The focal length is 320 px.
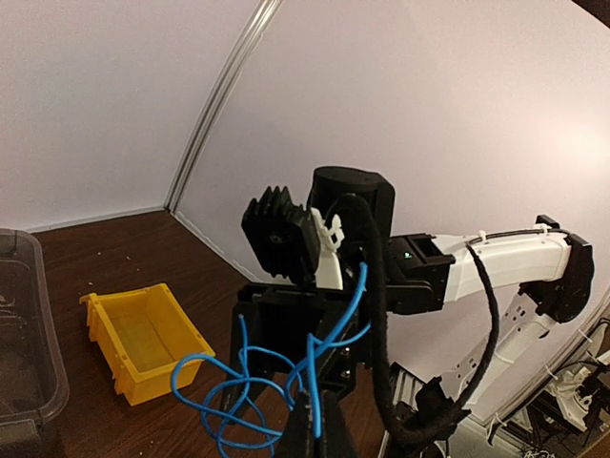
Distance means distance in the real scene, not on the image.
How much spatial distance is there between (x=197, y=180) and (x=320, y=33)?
47.5 cm

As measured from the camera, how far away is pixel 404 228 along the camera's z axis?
0.643 metres

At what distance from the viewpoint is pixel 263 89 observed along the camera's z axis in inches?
27.07

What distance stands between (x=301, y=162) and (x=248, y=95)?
0.216m

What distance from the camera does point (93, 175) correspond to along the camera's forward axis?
1.782ft

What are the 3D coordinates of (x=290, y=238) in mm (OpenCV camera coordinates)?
(-13, 0, 176)

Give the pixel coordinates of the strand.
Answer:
(250, 380)

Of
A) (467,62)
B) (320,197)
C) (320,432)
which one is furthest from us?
(467,62)

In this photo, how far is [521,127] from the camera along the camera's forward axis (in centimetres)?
52.1

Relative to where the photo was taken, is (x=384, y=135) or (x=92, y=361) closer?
(x=92, y=361)

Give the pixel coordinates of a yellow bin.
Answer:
(142, 339)

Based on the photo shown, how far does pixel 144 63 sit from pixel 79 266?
0.392 metres

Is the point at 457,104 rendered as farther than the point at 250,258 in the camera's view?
No

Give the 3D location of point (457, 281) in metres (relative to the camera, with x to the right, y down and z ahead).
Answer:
(0.141, 0.041, 0.292)

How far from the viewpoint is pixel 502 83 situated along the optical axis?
1.695 feet

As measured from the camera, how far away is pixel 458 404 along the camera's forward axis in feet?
1.273

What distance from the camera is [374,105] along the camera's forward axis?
61.5 cm

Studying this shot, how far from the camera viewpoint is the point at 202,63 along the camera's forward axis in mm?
619

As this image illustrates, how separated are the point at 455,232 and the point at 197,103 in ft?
2.134
